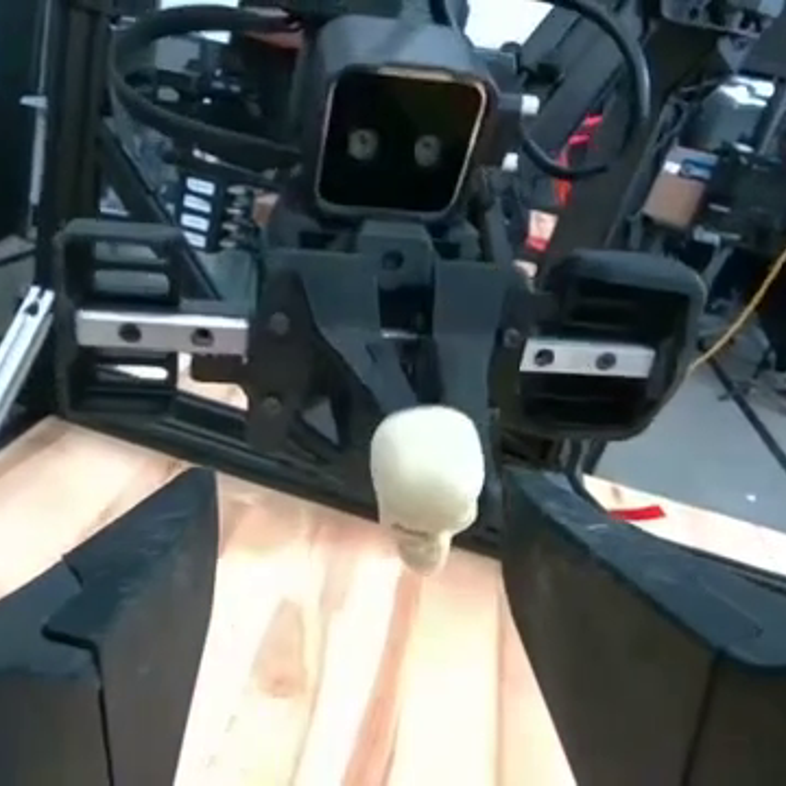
Tell me if the skull at [424, 468] would slide into a 0.84 centimetres opening without touching the sides. (Y/N)
N

Give me the longest visible dimension of the skull at [424, 468]. Measure in centimeters. A rough figure will do. Don't use digits.
three centimetres

Estimate the distance between the camera and the skull at [424, 468]. Measure in centimeters. A rough figure will do. Don't use digits.
thirteen centimetres

